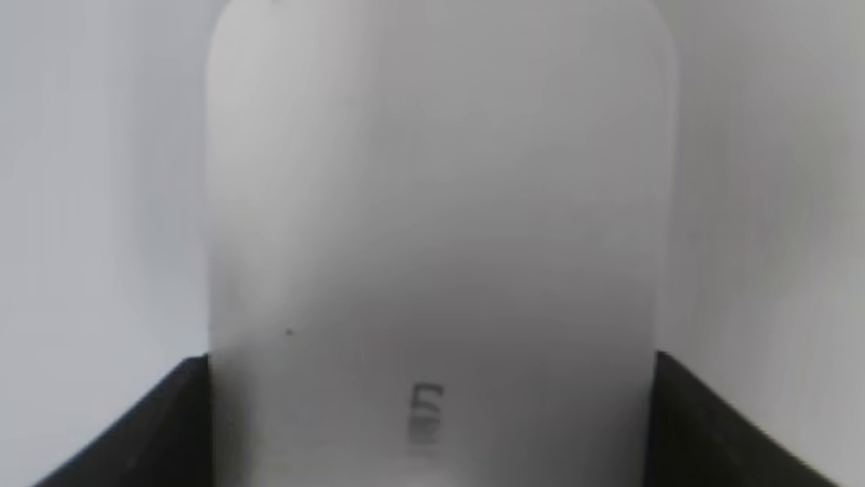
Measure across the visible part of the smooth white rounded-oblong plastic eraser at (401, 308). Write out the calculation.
Actual size: about 5.8 cm
Edge pixels: (213, 308), (653, 308)
Size in the image = 653 - 213 = 440 px
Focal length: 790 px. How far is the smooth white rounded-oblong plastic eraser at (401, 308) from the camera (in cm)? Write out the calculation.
Distance = focal length * actual size / size in the image = 790 * 5.8 / 440 = 10.4 cm
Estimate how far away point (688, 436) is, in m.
0.094
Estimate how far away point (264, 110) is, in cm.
10.1
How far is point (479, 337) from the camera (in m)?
0.104
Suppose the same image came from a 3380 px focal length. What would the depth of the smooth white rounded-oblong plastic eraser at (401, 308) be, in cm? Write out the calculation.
Distance = focal length * actual size / size in the image = 3380 * 5.8 / 440 = 44.6 cm
